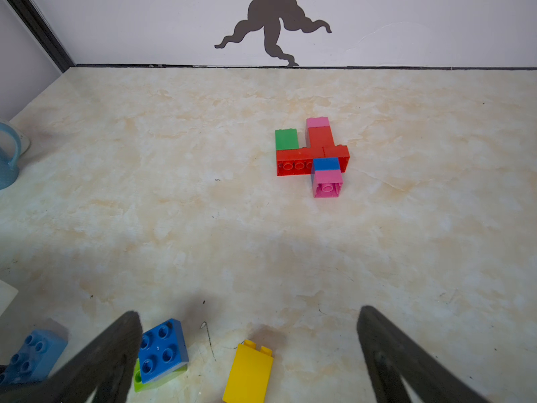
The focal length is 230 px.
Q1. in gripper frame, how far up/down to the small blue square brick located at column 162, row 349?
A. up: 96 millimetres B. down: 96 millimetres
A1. B.

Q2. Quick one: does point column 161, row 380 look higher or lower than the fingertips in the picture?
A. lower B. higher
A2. A.

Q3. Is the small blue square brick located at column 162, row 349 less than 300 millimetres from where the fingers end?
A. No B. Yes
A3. B.

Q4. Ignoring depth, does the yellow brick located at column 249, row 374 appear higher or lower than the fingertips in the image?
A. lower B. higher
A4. A.

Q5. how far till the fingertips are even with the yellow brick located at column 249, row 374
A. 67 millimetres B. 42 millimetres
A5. B.

